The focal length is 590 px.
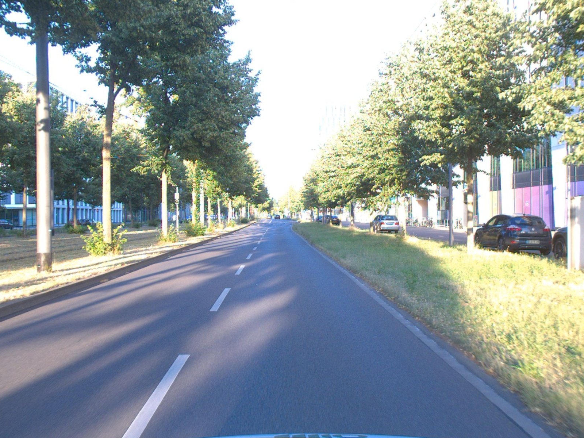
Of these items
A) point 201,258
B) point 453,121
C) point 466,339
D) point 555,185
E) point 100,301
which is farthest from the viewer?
point 555,185

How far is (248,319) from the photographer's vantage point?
8.63m

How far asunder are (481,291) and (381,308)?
2115 millimetres

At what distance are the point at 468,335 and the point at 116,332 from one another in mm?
4416

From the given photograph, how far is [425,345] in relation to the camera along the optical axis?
701cm

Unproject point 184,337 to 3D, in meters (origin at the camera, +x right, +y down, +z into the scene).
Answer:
(-1.34, 1.41, 7.37)

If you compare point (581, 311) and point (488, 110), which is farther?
point (488, 110)

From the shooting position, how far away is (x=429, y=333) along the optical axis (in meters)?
7.74

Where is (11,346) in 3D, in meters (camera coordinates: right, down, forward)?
(-3.25, 1.41, 6.83)

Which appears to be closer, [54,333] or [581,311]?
[54,333]

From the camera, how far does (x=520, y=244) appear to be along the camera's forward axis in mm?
21054

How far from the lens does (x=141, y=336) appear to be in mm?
7328

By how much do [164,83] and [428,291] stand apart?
854 inches

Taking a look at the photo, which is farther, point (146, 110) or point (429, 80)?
point (146, 110)

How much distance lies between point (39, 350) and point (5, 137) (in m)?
27.9

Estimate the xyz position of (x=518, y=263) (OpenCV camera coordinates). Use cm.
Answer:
(551, 103, 1434)

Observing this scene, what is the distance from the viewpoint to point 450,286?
11382 mm

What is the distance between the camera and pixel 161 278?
14127 mm

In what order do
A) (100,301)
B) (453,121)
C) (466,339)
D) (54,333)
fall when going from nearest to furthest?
1. (466,339)
2. (54,333)
3. (100,301)
4. (453,121)

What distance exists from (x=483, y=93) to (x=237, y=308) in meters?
11.9

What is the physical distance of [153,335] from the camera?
7544mm

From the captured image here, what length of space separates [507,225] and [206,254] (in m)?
11.3

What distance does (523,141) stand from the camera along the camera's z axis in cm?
1742
